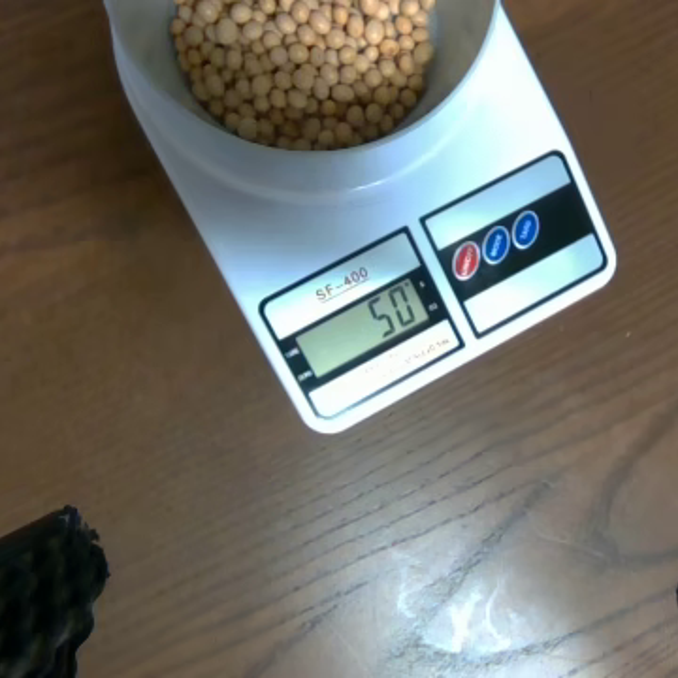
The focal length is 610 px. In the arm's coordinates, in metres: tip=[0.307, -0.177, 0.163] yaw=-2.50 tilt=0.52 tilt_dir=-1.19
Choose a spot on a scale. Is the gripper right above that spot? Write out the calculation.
Scale: pixel (405, 245)
Where the gripper would land: (336, 433)
Error right in the image ≈ 0.024 m
Error up in the image ≈ 0.078 m
Image right, in the arm's axes = (cos(yaw), sin(yaw)) = (cos(-2.50), sin(-2.50)) = (-0.801, -0.598)
Image up, in the arm's axes = (-sin(yaw), cos(yaw)) = (0.598, -0.801)
Move = error right × image right + error up × image up = 0.024 × (-0.801, -0.598) + 0.078 × (0.598, -0.801) = (0.027, -0.077) m
Goal = tip + move = (0.307, -0.177) + (0.027, -0.077) = (0.334, -0.254) m
Distance to move = √(0.027² + (-0.077)²) = 0.082 m
Lined up (within 0.02 m)? 0.082 ≥ 0.02, so no
